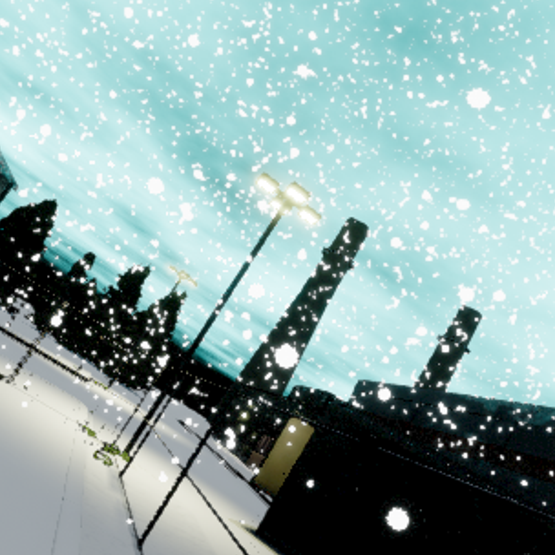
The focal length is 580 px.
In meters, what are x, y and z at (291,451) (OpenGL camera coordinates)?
(0.44, -5.85, -18.80)

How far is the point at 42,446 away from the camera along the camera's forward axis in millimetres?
11681

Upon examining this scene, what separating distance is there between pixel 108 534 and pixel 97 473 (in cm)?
412

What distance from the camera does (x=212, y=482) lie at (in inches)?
1018

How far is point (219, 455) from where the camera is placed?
4371 centimetres

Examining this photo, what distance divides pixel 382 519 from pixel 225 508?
12.3 m

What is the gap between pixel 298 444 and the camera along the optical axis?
61.8 feet

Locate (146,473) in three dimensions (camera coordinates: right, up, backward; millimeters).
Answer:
(-3916, -5959, -16975)

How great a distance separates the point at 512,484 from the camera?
2656cm

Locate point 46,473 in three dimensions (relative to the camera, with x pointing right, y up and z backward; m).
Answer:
(-4.01, -3.45, -9.81)

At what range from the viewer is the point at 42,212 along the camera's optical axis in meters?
76.2

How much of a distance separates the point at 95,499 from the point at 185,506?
5275 millimetres

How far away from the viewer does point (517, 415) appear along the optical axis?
2883 centimetres

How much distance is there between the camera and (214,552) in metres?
12.6

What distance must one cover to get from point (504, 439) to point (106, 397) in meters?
23.9

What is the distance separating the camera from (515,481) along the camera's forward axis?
26.5m
